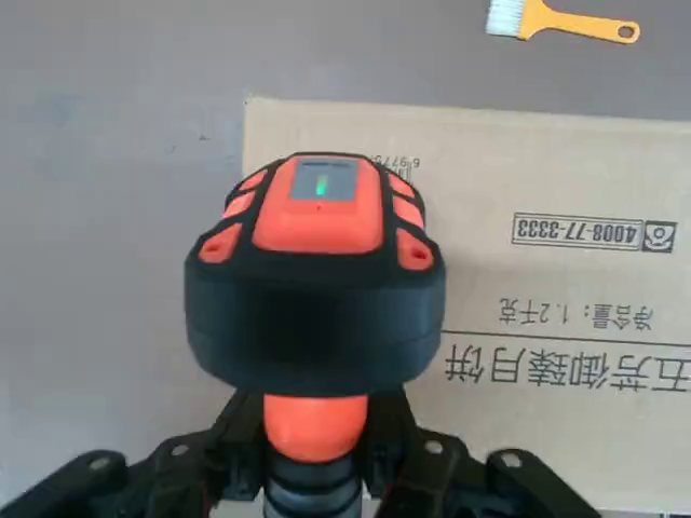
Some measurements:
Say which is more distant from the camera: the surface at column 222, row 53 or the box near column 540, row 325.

The surface at column 222, row 53.

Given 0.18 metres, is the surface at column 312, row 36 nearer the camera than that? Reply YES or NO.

NO.

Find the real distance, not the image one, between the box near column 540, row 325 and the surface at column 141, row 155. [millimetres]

401 millimetres.

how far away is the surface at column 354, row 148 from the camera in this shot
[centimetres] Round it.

20 centimetres.

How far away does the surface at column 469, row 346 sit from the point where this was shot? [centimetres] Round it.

21 centimetres.

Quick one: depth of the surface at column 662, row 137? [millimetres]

193 millimetres.

